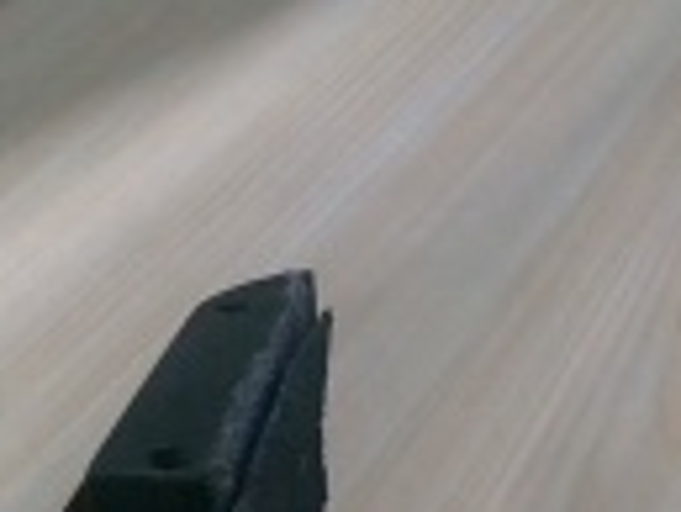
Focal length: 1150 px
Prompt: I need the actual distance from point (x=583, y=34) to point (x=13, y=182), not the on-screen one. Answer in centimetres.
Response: Approx. 11.3 centimeters

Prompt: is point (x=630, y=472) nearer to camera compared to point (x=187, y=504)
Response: No

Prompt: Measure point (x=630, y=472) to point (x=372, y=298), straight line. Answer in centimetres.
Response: Approx. 5.1 centimeters

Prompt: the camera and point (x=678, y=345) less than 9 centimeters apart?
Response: No

